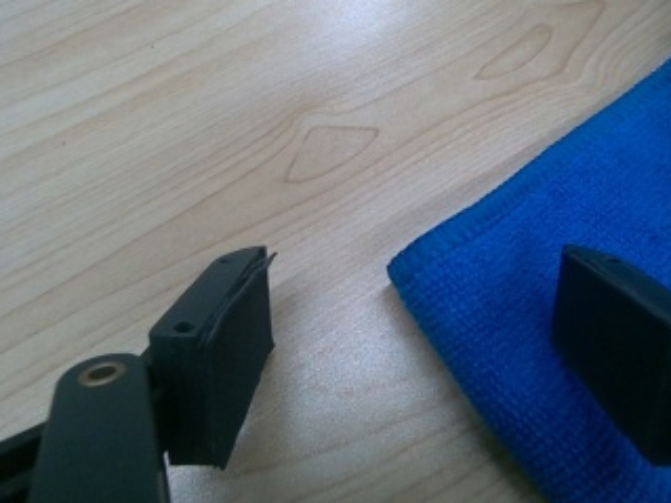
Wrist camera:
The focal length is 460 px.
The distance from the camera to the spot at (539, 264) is 9.4 centimeters.
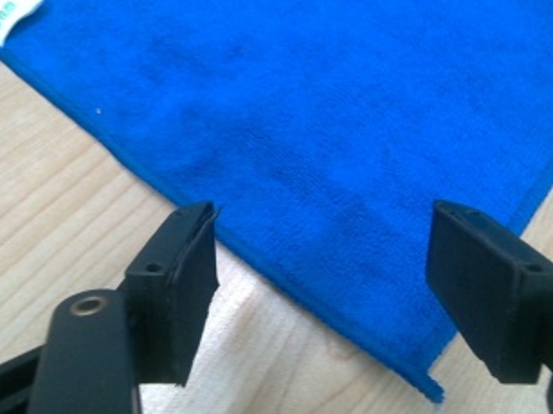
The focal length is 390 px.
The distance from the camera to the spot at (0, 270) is 14.7 centimeters.
